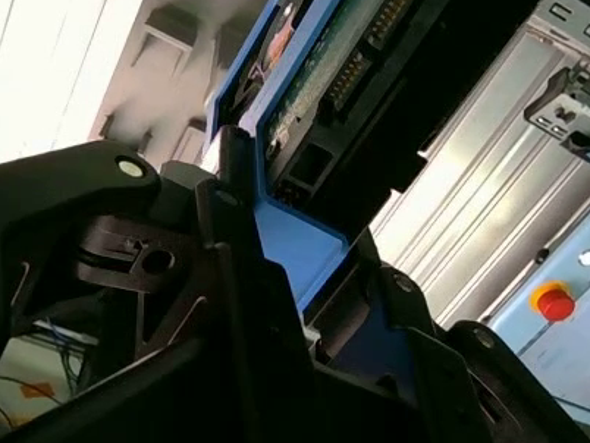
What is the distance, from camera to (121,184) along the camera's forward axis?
0.333 feet

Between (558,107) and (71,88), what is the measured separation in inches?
14.01

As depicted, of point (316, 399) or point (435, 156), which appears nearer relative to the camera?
point (316, 399)

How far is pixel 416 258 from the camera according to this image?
57.6 cm

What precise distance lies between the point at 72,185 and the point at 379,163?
6.8 centimetres

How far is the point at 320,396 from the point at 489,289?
560 mm

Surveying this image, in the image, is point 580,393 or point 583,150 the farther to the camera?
point 580,393

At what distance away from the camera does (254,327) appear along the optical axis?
0.277 ft

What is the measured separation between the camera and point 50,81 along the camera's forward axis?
0.46 m

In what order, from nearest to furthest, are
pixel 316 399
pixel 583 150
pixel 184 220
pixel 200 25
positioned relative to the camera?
pixel 316 399, pixel 184 220, pixel 583 150, pixel 200 25

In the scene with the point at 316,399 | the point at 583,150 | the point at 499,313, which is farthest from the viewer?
the point at 499,313

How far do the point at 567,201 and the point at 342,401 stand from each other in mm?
529

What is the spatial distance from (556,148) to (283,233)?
46.1 centimetres

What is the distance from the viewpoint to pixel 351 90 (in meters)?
0.13

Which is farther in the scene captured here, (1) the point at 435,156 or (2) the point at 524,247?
(2) the point at 524,247

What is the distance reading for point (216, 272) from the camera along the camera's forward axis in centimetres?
9.5

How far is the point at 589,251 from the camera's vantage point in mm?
532

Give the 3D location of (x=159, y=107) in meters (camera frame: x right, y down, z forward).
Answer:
(-0.110, -0.092, 0.464)

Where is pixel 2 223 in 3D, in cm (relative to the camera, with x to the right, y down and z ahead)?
(-4.2, 0.0, 8.0)

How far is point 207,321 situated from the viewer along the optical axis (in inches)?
3.60

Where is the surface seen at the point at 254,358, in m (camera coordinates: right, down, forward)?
(-0.006, 0.019, 0.079)

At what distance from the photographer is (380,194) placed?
136 millimetres
